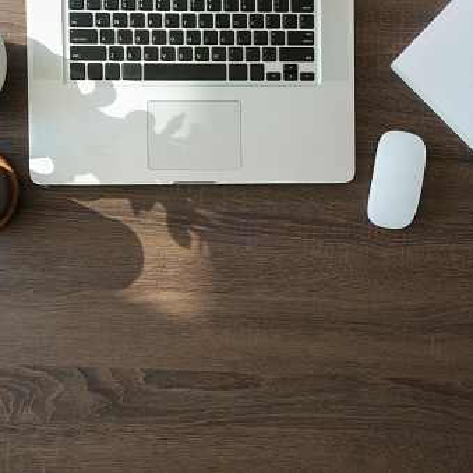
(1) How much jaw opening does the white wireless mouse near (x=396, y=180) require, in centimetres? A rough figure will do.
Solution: I'd say 6 cm.
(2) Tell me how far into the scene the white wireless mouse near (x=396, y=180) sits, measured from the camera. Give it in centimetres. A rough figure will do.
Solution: I'd say 94 cm.
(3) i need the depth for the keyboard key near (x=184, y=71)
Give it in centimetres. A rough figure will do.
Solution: That's 94 cm.
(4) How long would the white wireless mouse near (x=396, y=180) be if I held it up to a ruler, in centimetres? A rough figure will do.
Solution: Looks like 11 cm.
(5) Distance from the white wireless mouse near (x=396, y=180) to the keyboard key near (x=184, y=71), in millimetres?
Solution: My estimate is 265 mm.
